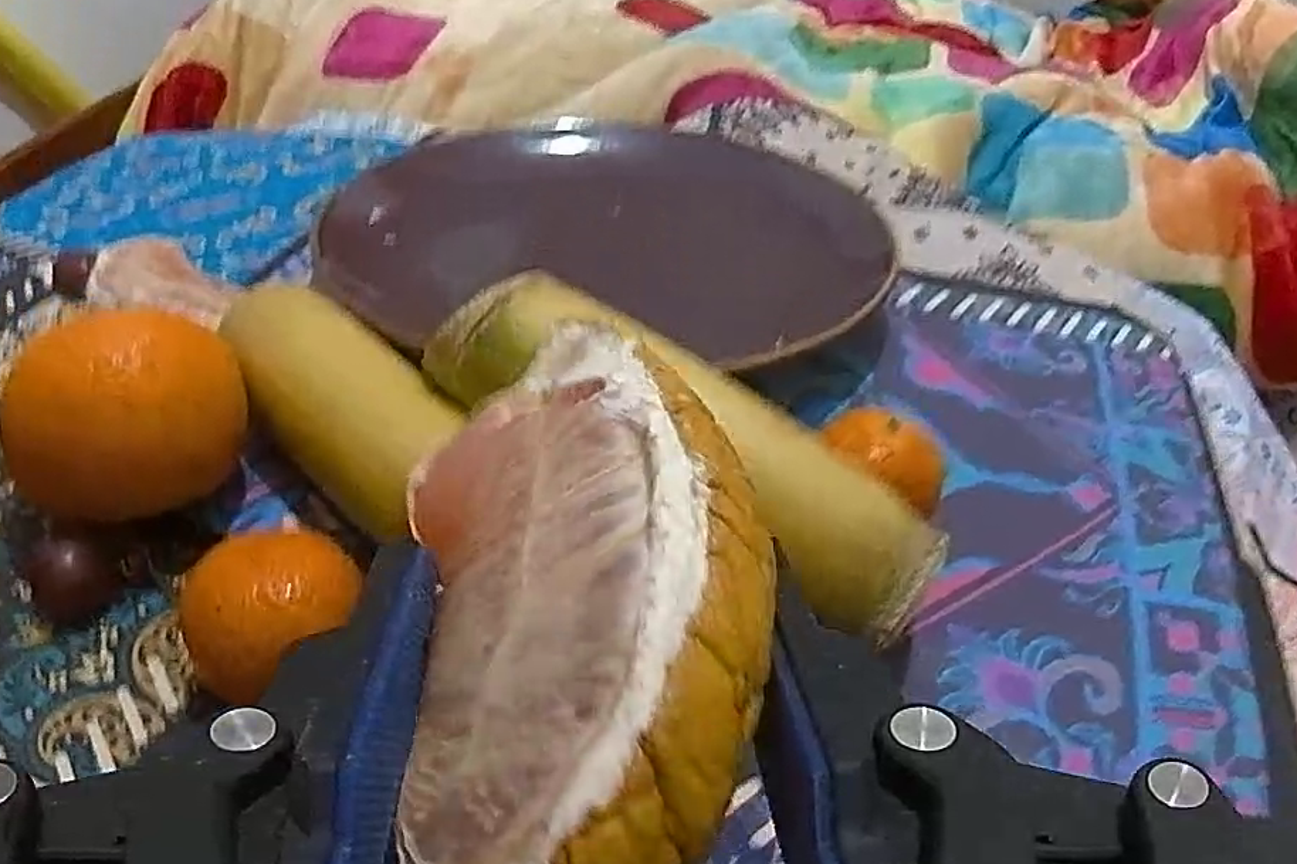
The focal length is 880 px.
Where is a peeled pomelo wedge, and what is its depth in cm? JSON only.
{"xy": [593, 535], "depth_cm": 9.3}
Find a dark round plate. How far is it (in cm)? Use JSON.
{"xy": [727, 247], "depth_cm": 30.8}
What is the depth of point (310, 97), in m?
0.652
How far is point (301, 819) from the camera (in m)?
0.066
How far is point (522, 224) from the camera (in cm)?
32.3
